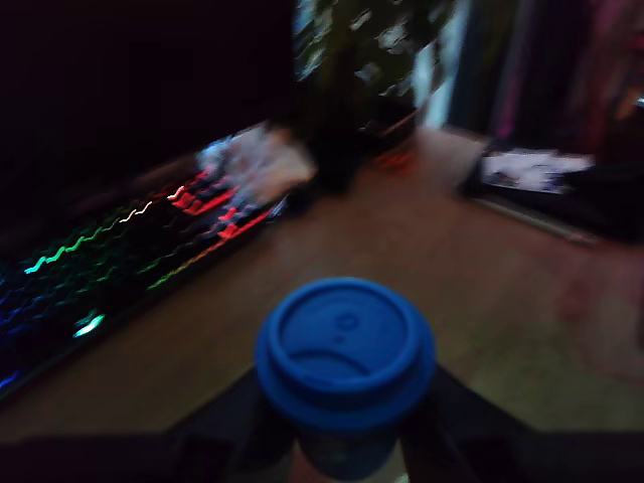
Seen from the camera, the dark blue capsule at [344, 352] lies at a depth of 0.084 m.
The vector from the surface at [198, 373] to the dark blue capsule at [344, 352] has a length of 0.330 m.
Looking at the surface at [328, 401] and the surface at [101, 160], the camera sits closer to the surface at [328, 401].
The vector from the surface at [328, 401] to the surface at [139, 352] has a length of 0.366 m.
The range from the camera to the surface at [414, 221] is 0.549 m.
From where the picture was taken, the surface at [198, 373] is about 0.383 m away.
The depth at the surface at [139, 352] is 0.399 m.
